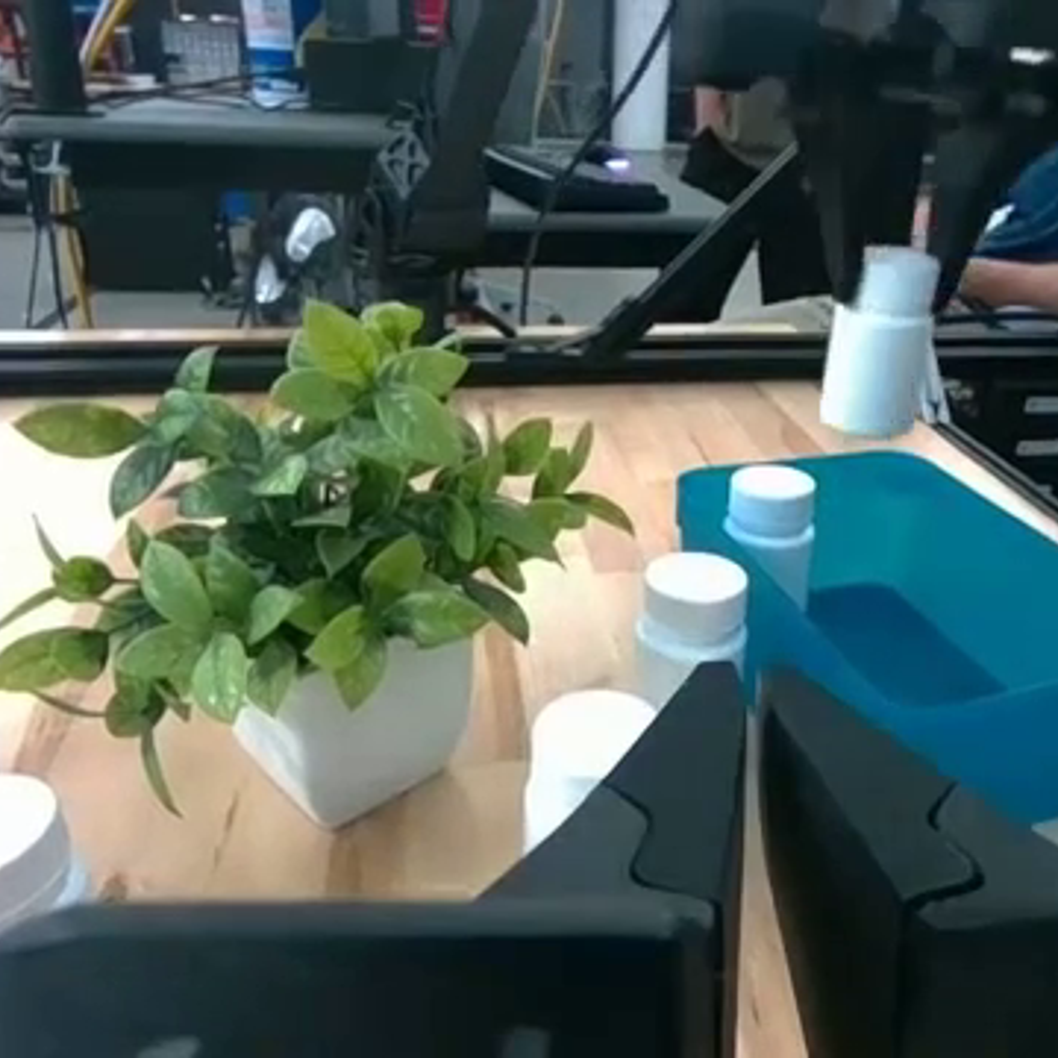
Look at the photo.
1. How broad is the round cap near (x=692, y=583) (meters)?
0.034 m.
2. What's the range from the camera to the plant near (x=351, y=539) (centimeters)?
25.0 cm.
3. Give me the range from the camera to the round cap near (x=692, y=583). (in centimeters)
32.6 cm.
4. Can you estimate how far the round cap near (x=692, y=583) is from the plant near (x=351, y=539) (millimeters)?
120 mm.
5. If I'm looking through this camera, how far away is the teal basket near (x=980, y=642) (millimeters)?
436 mm.
